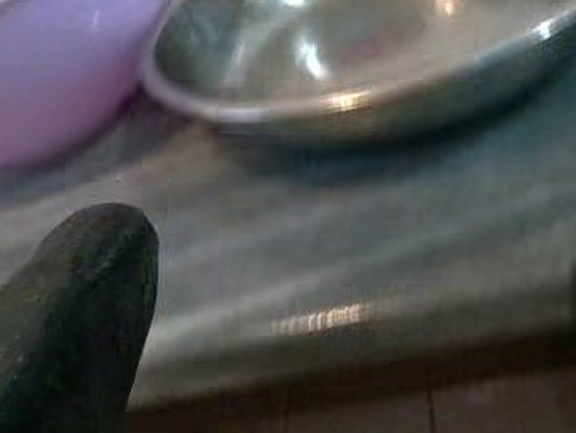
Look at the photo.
### Point (58, 13) and point (383, 203): which is further from the camera? Reply in plain English.
Given point (58, 13) and point (383, 203), the farther one from the lens is point (58, 13).

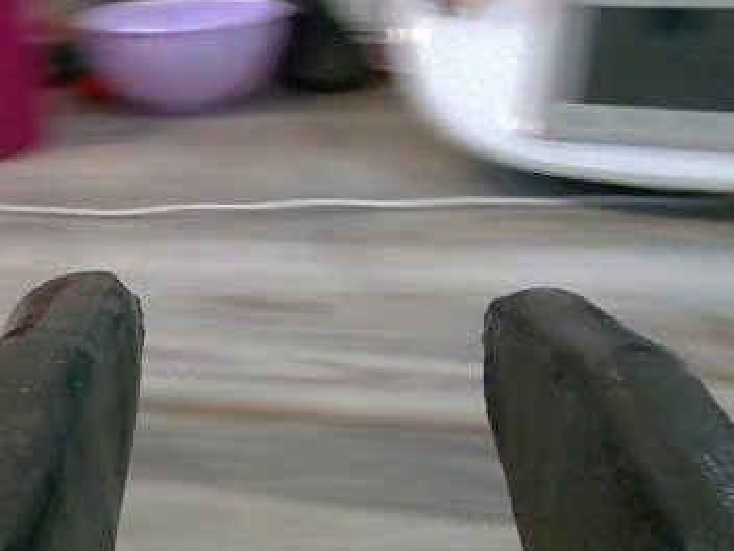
### Point (30, 458) and point (172, 3): which is further from the camera? Reply in plain English.
Given point (30, 458) and point (172, 3), the farther one from the lens is point (172, 3).

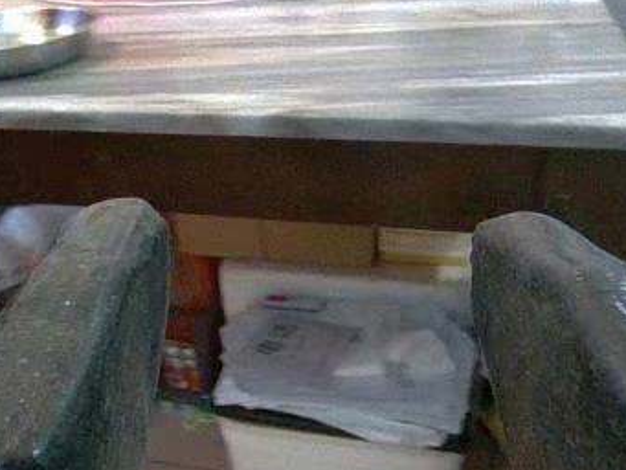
### Point (500, 195) and point (503, 246): which is further from the camera? Reply in plain English.
Given point (500, 195) and point (503, 246), the farther one from the lens is point (500, 195).

